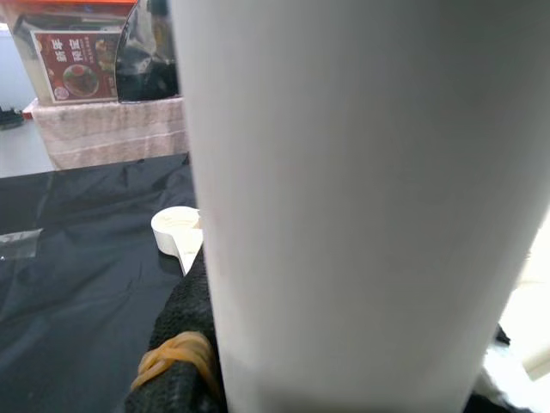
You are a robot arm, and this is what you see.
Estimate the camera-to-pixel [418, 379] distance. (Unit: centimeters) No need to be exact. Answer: 7 centimeters.
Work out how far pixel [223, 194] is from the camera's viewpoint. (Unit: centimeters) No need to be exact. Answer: 7 centimeters.
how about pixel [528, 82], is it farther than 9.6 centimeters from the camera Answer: No.
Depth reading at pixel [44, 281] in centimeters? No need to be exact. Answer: 36 centimeters.
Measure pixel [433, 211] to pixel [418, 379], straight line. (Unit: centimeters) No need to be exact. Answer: 3 centimeters.
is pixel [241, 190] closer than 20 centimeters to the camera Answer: Yes.
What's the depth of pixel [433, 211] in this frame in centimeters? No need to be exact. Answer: 6 centimeters.
